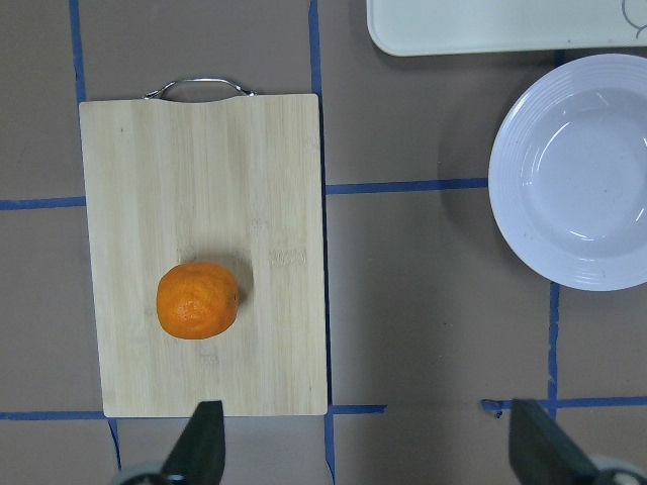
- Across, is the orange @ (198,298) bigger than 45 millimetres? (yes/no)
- yes
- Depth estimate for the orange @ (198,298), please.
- 425 millimetres
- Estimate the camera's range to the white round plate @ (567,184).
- 469 millimetres
